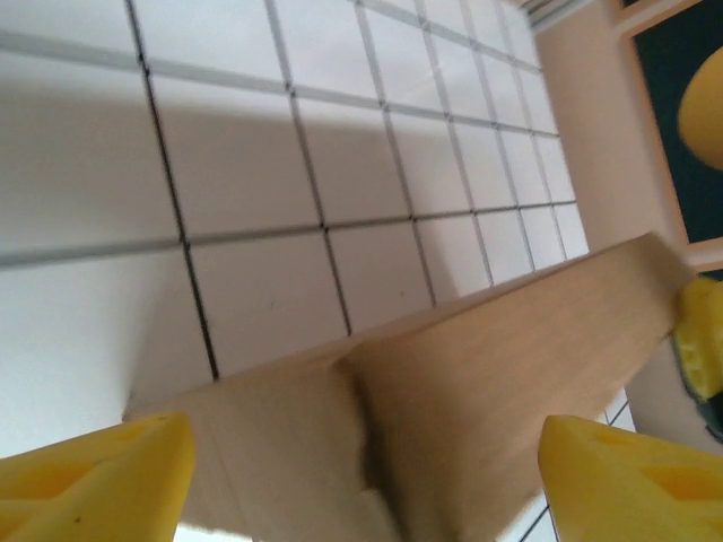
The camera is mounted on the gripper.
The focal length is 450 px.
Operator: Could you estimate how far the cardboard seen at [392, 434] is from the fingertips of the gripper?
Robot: around 0.7 centimetres
